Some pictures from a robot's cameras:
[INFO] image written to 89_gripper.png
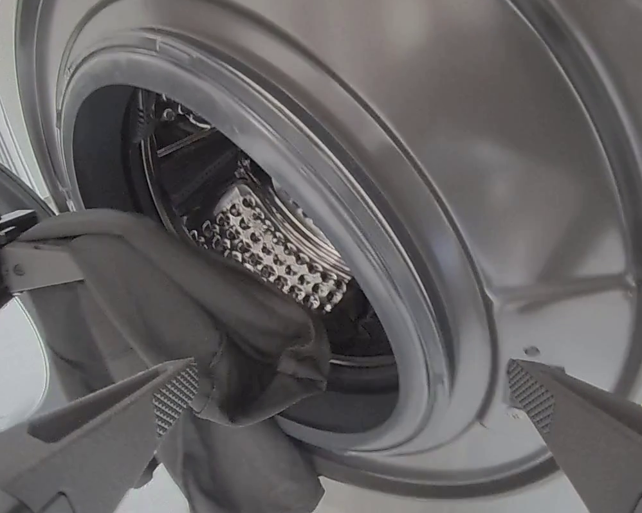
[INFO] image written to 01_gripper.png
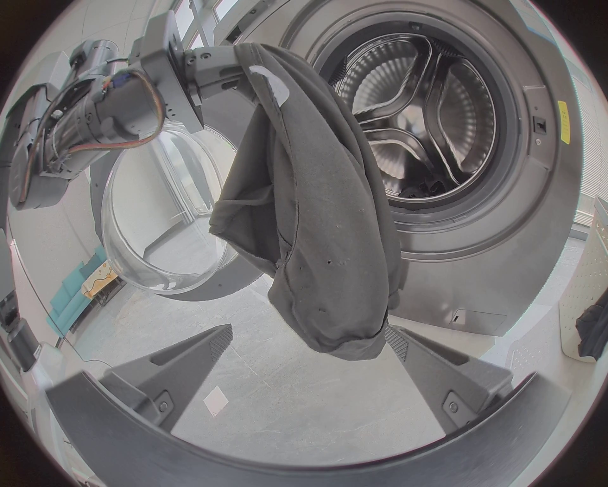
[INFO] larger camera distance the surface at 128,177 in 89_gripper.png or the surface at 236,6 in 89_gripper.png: the surface at 128,177 in 89_gripper.png
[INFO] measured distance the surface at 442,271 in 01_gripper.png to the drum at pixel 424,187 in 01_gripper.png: 19 centimetres
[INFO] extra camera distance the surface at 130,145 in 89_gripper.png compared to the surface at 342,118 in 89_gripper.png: 18 centimetres
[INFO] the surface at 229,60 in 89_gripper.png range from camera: 9 centimetres
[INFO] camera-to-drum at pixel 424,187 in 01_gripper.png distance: 31 centimetres
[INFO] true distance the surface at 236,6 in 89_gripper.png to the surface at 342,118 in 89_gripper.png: 5 centimetres
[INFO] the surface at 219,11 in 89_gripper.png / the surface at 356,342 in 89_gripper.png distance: 32 centimetres
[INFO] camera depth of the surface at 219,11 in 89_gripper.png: 8 centimetres
